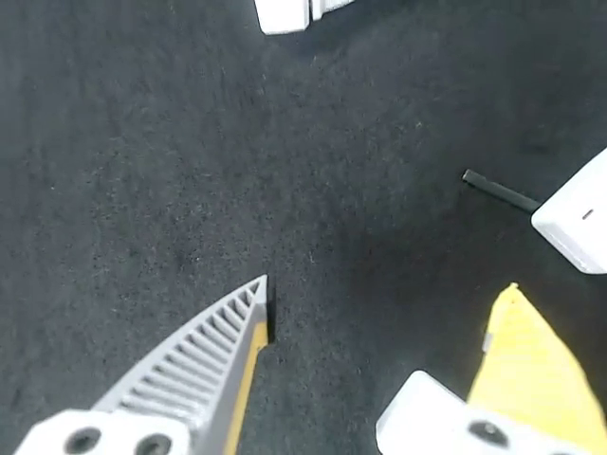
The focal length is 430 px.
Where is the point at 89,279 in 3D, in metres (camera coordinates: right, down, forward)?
(-0.085, 0.024, 0.181)

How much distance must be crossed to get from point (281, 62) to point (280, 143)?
36mm

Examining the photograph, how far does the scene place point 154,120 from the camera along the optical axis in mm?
187

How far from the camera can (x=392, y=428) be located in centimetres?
14.3

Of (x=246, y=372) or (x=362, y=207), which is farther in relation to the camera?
(x=362, y=207)

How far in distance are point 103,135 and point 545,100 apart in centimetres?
18.5

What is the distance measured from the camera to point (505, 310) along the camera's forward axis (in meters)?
0.102

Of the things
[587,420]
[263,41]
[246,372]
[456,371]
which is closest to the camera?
[587,420]

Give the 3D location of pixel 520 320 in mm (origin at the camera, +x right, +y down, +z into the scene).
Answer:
(52, 22, 99)

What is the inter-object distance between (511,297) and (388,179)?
0.260 feet

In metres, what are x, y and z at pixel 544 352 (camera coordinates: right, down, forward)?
(0.052, 0.027, 0.090)

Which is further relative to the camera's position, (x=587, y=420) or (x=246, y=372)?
(x=246, y=372)

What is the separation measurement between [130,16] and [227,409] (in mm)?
179

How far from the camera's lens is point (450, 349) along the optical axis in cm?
16.5

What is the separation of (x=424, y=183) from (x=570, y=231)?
0.053 metres

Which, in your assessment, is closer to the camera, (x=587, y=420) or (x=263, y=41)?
(x=587, y=420)

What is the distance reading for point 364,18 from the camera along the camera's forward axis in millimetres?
185

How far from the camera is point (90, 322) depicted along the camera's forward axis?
17.9 centimetres

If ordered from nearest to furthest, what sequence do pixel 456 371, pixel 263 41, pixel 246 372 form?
pixel 246 372
pixel 456 371
pixel 263 41

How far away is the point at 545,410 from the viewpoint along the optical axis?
0.078m

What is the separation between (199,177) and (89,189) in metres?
0.048

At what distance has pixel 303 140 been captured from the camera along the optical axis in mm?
180

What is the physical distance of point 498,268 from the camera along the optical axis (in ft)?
0.550
